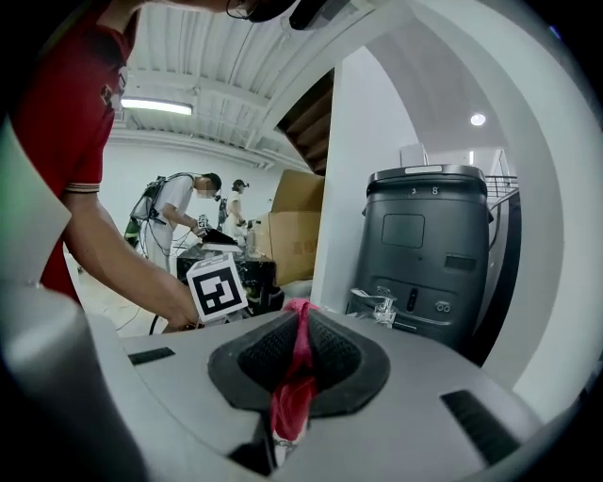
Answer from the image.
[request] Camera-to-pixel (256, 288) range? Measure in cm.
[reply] 77.8
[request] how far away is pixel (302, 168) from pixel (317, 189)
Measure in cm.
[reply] 278.0
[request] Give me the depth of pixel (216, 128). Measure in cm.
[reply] 214.1
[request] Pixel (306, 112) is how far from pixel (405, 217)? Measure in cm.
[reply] 206.5
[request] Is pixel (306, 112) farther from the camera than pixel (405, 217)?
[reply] Yes
